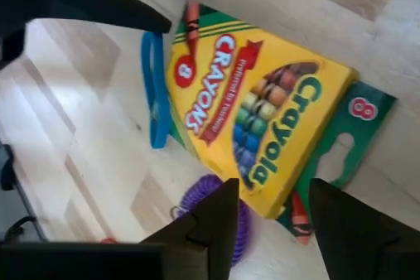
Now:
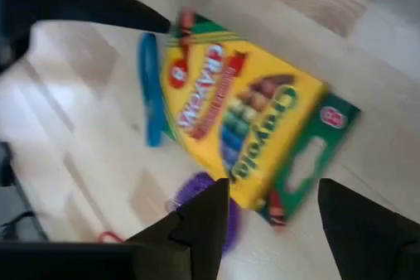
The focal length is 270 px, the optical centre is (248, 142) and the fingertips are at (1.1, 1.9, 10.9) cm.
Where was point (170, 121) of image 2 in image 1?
[177, 122]
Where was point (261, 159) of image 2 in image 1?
[282, 161]
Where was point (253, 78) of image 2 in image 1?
[268, 69]
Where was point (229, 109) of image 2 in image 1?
[243, 106]
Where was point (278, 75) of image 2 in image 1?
[298, 64]
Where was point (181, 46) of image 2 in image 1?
[187, 41]
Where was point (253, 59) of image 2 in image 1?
[268, 48]
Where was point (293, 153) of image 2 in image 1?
[318, 152]
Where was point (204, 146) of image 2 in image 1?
[215, 149]
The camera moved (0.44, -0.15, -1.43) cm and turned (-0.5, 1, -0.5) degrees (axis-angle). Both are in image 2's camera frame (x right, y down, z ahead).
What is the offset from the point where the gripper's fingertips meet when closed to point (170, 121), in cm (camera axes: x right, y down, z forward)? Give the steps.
In image 1: (177, 122)
Lens distortion: small
Corrected for the turn = (177, 122) rotated by (0.5, -1, 0.5) degrees = (172, 119)
Shift in x = 172 − 170 = 2 px, too small to triangulate
Estimated depth ≈ 16.4 cm
Right of the camera = (x − centre x) × depth / focal length = (170 − 248) × 16.4 / 270 = -4.7 cm
Down from the camera = (y − centre y) × depth / focal length = (121 − 142) × 16.4 / 270 = -1.3 cm
From the fingertips = (right, down, depth) − fingertips = (-4.7, -1.3, 16.4) − (1.1, 1.9, 10.9) = (-5.8, -3.2, 5.5) cm
Between the fingers? no
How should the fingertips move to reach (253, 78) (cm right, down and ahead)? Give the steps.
In image 1: (268, 69)
Lens distortion: small
Corrected for the turn = (268, 69) rotated by (0.5, -1, 0.5) degrees = (264, 67)
Shift in x = 264 − 253 = 11 px
Pixels from centre = 264 − 248 = 16 px
Depth = (focal length × move right − pixels from centre × move ahead) / shift = (270 × 0.44 − 16 × (-1.43)) / 11 = (118.8 − (-22.88)) / 11 = 141.68 / 11 = 12.9 cm
Right of the camera = (x − centre x) × depth / focal length = (253 − 248) × 12.9 / 270 = 0.2 cm
Down from the camera = (y − centre y) × depth / focal length = (78 − 142) × 12.9 / 270 = -3.1 cm
From the fingertips = (right, down, depth) − fingertips = (0.2, -3.1, 12.9) − (1.1, 1.9, 10.9) = (-0.9, -5.0, 2.0) cm
Between the fingers? no
